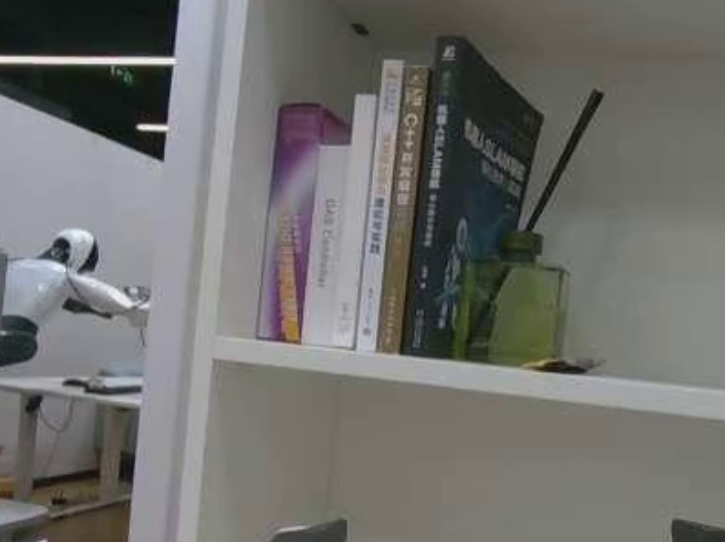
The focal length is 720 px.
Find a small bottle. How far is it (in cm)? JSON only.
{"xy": [514, 296], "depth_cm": 61.6}
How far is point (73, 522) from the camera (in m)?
3.522
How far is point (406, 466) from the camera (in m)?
0.772
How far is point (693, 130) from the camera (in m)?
0.695
